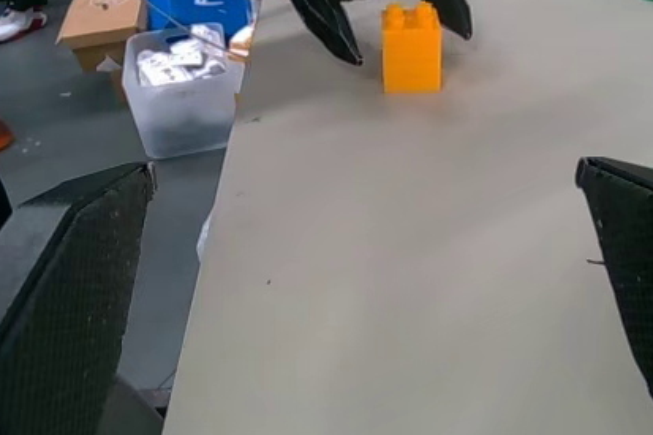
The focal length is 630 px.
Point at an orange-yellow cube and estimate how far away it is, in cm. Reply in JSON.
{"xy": [410, 32], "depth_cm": 32.8}
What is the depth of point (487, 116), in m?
0.322
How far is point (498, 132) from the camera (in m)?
0.308
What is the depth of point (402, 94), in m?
0.346
